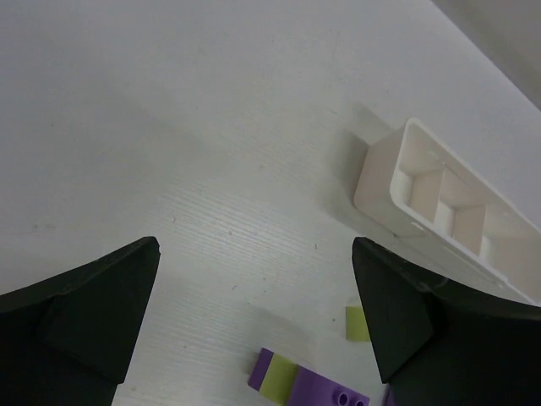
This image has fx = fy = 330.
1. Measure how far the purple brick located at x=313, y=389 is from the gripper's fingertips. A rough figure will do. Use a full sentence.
The straight-line distance between the gripper tips and the purple brick located at x=313, y=389 is 0.13 m.
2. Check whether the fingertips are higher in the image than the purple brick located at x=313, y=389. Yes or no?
Yes.
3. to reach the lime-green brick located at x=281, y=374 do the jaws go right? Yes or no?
Yes.
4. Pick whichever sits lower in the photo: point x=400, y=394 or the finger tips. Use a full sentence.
In the photo, point x=400, y=394 appears lower than the finger tips.
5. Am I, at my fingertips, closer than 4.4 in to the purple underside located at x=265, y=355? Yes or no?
No.
